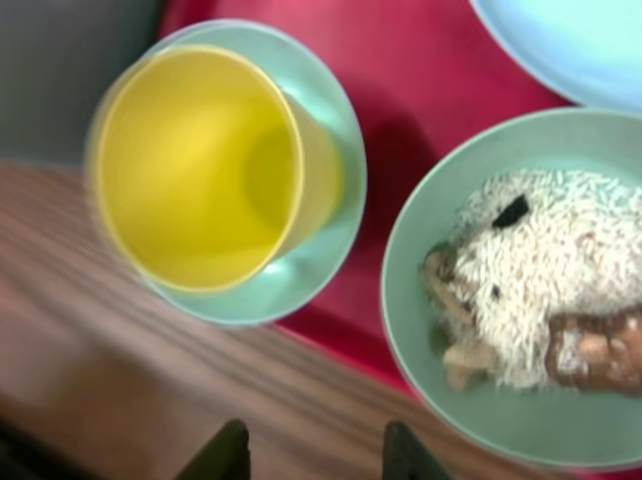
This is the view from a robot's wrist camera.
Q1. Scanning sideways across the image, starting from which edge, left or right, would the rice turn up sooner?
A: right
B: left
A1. A

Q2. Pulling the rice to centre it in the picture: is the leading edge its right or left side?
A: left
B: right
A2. A

